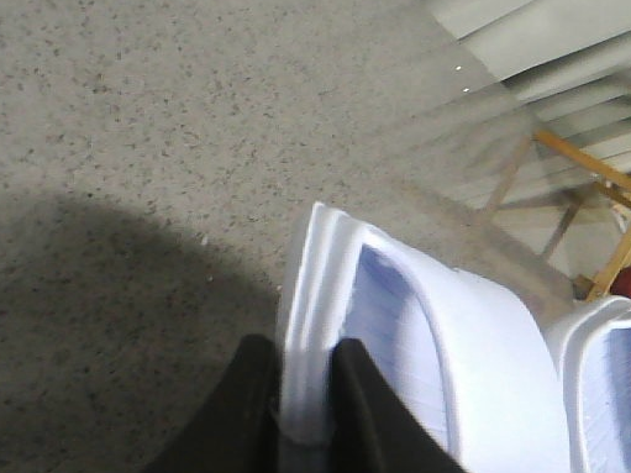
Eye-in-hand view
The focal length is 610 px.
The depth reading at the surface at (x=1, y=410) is 19.2 centimetres.
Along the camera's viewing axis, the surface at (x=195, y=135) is 29.9 centimetres out.
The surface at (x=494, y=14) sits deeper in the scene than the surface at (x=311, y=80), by 29.3 centimetres.
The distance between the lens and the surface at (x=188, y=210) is 28.2 centimetres.
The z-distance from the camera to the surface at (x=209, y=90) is 31.6 centimetres.
